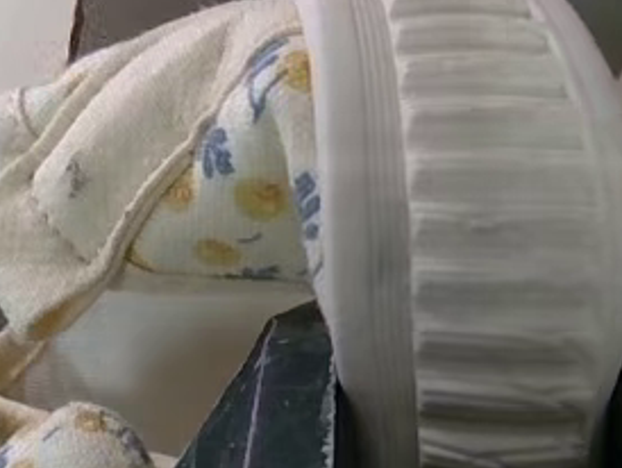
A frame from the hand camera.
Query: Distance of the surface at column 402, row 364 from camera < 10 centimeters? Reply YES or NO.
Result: YES
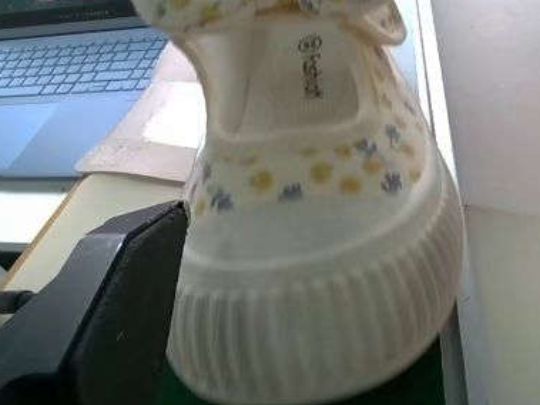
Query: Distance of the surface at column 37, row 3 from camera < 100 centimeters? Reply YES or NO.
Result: YES
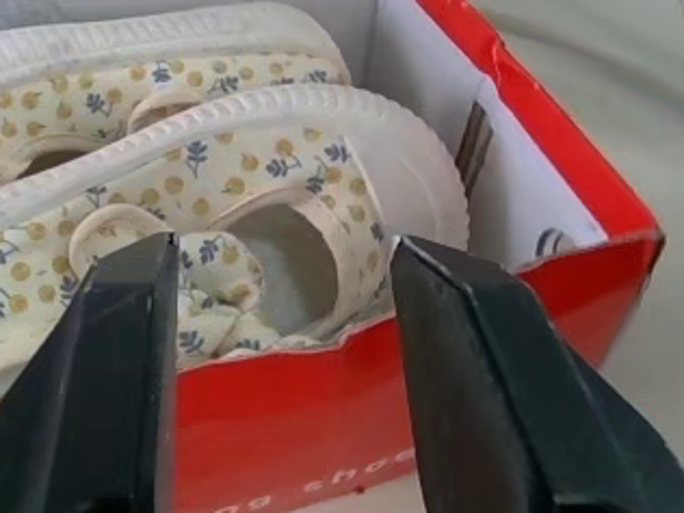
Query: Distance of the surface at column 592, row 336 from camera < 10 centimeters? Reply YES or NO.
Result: NO
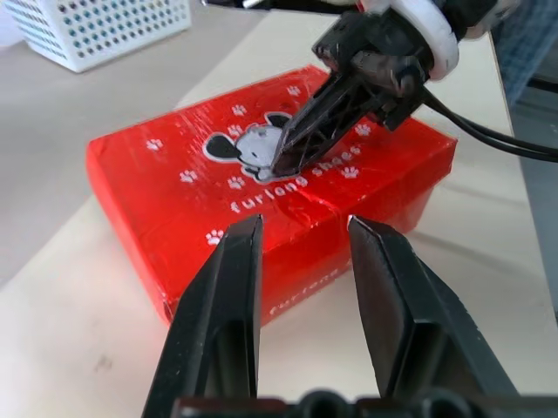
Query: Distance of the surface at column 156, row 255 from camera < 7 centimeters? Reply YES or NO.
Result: NO
